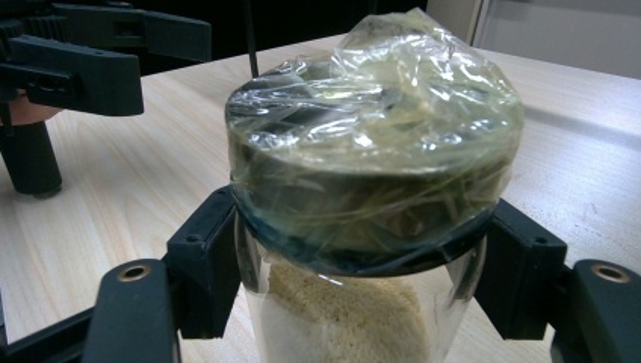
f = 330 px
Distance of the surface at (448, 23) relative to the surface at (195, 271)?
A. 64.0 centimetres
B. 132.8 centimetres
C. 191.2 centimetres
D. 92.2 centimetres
C. 191.2 centimetres

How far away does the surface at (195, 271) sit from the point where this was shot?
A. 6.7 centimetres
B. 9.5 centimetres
A. 6.7 centimetres

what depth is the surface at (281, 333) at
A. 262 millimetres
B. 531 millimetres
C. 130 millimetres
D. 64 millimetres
D. 64 millimetres

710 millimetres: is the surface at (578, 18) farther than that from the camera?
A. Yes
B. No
A. Yes

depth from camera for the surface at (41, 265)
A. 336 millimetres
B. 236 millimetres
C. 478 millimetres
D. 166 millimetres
D. 166 millimetres

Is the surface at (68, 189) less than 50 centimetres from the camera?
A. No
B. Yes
B. Yes

